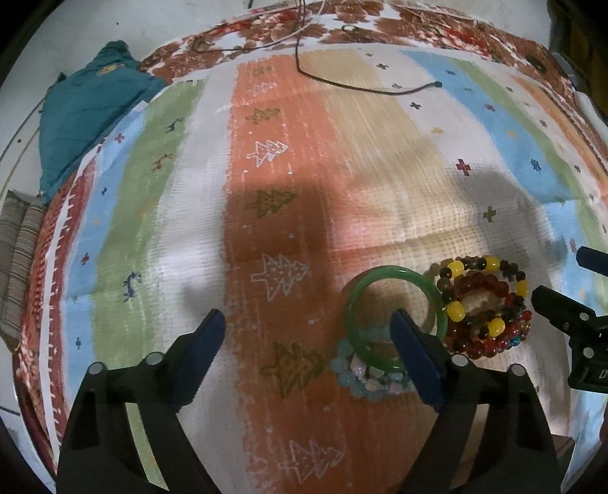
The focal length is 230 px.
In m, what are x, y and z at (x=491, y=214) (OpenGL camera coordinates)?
(0.165, 0.032, -0.161)

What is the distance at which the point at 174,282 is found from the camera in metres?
0.167

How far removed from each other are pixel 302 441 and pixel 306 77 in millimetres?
401

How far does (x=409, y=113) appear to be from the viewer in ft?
0.727

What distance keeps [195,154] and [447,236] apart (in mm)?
266

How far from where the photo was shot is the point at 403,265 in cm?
16.0

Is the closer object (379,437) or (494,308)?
(379,437)

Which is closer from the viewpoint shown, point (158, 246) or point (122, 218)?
point (158, 246)

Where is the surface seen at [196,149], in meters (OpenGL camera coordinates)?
(-0.130, 0.117, -0.231)

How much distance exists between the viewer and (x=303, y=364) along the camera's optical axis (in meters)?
0.139

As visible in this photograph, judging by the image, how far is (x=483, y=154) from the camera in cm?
18.9

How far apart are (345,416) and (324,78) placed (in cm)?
37.7

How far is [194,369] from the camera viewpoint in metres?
0.073

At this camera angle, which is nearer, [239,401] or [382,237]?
[239,401]

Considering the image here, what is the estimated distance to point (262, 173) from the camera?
204 millimetres

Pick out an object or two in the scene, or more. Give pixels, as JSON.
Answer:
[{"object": "green jade bangle", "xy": [395, 274]}, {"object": "brown-and-yellow bead bracelet", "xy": [455, 268]}, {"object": "dark red bead bracelet", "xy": [490, 283]}, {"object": "pale blue bead bracelet", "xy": [360, 380]}, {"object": "black charging cable", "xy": [361, 89]}, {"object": "tin box", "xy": [562, 452]}]

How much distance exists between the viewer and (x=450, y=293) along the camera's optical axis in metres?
0.134

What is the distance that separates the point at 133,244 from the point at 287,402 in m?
0.203
